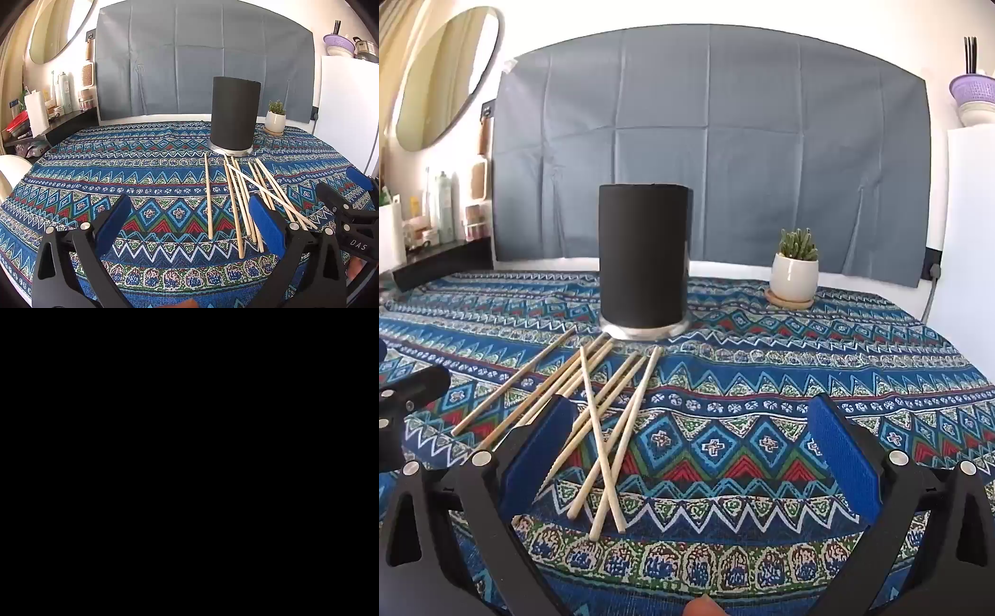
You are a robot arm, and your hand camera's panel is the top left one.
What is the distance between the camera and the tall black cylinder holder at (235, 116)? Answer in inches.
From the viewpoint of this photo, the tall black cylinder holder at (235, 116) is 10.8 in away.
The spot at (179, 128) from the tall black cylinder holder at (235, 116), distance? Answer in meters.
The tall black cylinder holder at (235, 116) lies at a distance from the spot at (179, 128) of about 0.226 m.
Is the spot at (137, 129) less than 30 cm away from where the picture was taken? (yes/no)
No.
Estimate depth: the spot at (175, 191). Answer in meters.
The camera is separated from the spot at (175, 191) by 0.206 m.
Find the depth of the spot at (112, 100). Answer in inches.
In this image, the depth of the spot at (112, 100) is roughly 22.5 in.
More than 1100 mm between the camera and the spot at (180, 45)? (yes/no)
No.
